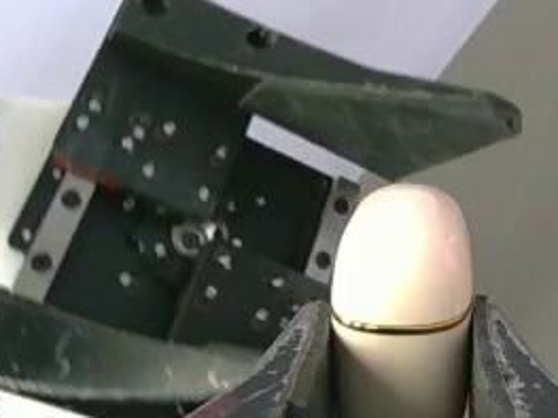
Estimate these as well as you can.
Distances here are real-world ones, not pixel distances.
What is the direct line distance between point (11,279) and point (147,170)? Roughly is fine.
Roughly 48 millimeters.
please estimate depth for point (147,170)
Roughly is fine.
Close to 254 millimeters.
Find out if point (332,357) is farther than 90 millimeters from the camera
yes
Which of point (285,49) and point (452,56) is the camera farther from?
That would be point (452,56).
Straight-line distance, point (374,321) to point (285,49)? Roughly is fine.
Around 135 millimeters.
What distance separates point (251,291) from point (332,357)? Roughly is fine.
About 129 millimeters.
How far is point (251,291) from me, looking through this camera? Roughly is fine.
The camera is 259 millimeters from point (251,291).
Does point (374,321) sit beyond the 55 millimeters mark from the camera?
yes
